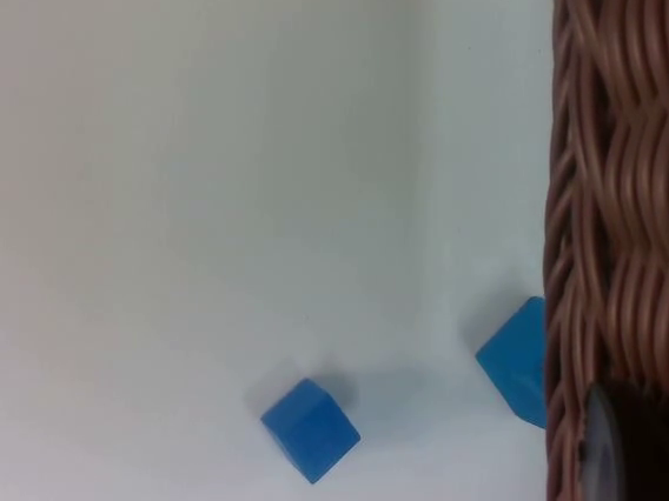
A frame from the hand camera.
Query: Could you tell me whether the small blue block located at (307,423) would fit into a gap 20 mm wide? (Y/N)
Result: N.
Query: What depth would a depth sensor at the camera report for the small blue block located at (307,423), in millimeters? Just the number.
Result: 324
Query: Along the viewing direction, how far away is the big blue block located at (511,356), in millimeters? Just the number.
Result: 381
